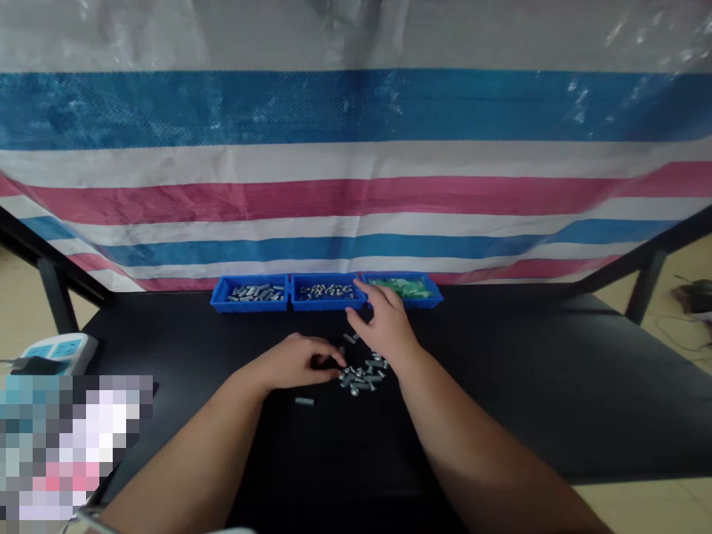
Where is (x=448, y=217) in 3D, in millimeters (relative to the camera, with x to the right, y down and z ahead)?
(147, -107, 420)

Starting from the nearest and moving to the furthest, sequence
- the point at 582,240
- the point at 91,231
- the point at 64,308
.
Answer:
the point at 91,231 → the point at 64,308 → the point at 582,240

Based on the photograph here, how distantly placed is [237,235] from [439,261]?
0.406 m

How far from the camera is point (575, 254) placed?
0.661 meters

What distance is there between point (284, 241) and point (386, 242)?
7.38 inches

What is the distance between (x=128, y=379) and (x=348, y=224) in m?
0.477

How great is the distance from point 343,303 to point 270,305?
14.8 centimetres

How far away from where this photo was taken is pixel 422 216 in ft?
1.345

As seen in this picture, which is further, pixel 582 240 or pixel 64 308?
pixel 582 240

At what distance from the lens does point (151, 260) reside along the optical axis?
37.0 cm

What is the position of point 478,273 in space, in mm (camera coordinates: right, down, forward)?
(282, 21, 619)

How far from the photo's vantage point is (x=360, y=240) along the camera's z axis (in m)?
0.435

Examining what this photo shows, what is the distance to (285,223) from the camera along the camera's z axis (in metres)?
0.359

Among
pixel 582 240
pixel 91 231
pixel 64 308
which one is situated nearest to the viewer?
pixel 91 231

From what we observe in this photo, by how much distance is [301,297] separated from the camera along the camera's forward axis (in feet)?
1.590

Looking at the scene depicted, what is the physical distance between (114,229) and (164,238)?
0.225 ft

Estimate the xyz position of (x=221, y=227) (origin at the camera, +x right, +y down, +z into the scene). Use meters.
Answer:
(-0.212, -0.083, 0.334)

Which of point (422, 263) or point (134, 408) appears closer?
point (134, 408)

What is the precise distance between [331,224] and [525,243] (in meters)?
0.384

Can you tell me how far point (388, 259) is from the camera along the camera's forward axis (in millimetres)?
503

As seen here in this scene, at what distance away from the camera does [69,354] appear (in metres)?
0.292

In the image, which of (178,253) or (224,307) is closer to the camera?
(178,253)

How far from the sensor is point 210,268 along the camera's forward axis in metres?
0.421
